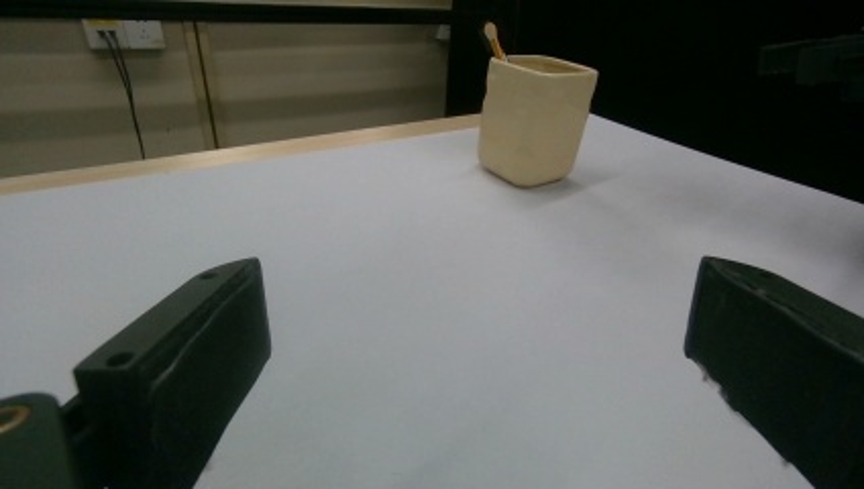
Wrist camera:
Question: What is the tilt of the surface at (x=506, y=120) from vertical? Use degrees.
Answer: ~1 deg

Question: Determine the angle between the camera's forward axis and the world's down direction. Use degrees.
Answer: ~58 deg

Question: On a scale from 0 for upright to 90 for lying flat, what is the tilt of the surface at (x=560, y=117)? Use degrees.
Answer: ~2 deg

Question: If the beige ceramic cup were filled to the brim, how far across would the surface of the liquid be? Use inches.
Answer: ~3 inches

